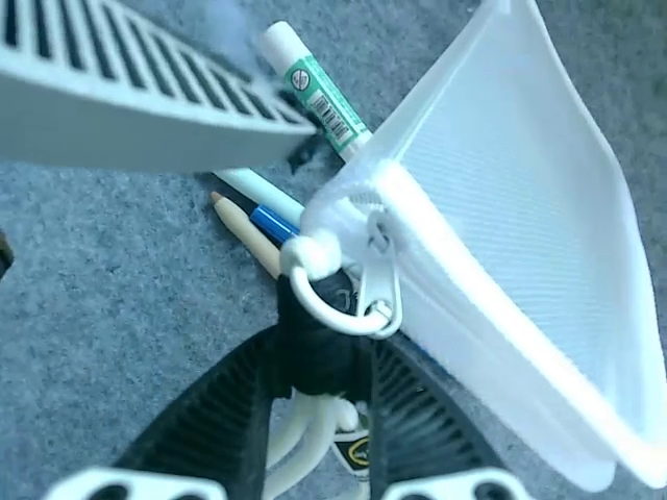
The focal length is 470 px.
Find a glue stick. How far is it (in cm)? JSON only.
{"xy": [283, 49], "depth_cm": 23.4}
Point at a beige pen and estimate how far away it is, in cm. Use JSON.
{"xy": [237, 221], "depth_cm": 22.6}
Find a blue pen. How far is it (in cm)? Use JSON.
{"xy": [276, 228], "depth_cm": 22.7}
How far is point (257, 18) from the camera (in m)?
0.247
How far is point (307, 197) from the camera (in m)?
0.238
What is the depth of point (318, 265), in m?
0.111
